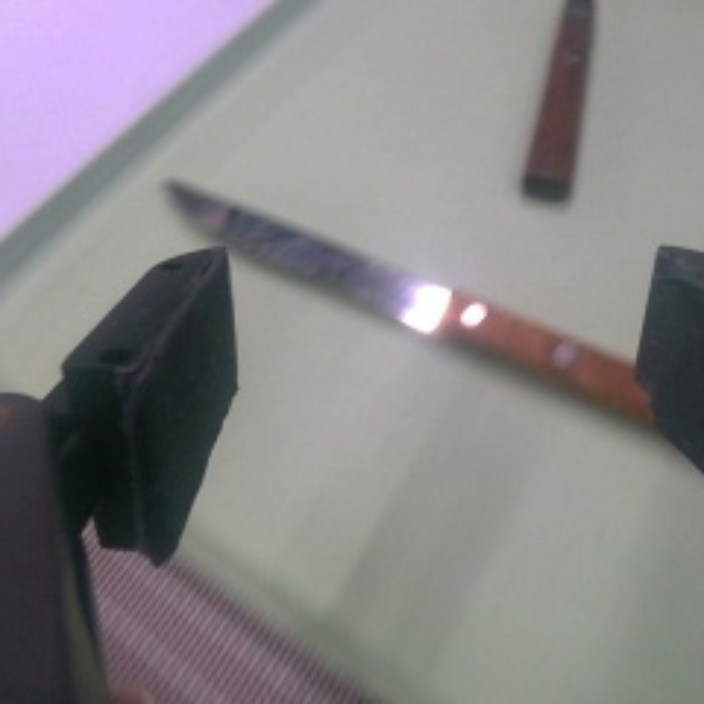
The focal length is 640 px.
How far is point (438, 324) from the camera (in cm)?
18.3
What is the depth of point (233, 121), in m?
0.23
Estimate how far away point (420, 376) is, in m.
0.18
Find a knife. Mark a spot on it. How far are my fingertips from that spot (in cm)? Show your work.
Where the fingertips would meet: at (427, 324), depth ≈ 10.8 cm
Knife: at (394, 294), depth ≈ 18.9 cm
Ahead = object depth - fingertip depth = 18.9 - 10.8 = 8.1 cm
Right of the fingertips ≈ -0.6 cm
Down from the fingertips ≈ -1.2 cm
Straight-line distance = √(ahead² + right² + down²) = √(8.1² + (-0.6)² + (-1.2)²) = 8.2 cm
